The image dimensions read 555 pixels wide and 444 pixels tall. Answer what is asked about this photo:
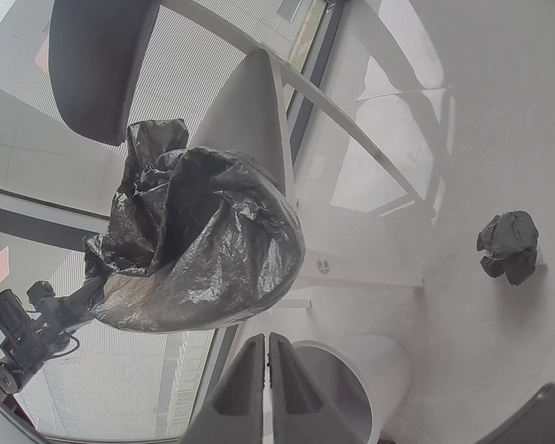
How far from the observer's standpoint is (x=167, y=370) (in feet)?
2.695

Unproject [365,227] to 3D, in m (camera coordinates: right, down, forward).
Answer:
(0.235, 0.013, 0.526)

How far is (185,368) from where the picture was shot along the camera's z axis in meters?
0.869

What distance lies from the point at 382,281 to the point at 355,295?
29.7 cm

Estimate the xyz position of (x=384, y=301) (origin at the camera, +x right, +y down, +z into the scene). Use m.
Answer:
(0.257, 0.185, 0.442)

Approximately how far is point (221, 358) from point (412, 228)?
3.163 ft

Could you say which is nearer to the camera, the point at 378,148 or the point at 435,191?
the point at 435,191

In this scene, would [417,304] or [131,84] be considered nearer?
[131,84]

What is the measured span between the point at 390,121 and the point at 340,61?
1.433 ft

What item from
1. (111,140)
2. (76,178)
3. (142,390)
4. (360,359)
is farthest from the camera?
(142,390)

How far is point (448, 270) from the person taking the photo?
35.1 cm

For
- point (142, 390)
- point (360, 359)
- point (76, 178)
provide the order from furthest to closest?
point (142, 390)
point (76, 178)
point (360, 359)

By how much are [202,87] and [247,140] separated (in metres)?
0.674

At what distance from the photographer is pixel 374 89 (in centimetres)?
58.0

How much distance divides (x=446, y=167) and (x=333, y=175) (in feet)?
1.082

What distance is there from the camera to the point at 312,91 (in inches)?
13.71

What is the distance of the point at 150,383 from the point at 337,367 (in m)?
1.014

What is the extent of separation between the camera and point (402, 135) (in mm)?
492

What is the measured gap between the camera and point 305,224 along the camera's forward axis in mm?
700

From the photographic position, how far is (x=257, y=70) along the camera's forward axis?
0.763 ft

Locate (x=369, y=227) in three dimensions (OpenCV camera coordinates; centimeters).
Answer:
(24.2, 1.3, 51.7)

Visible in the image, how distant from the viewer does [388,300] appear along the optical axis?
434 millimetres
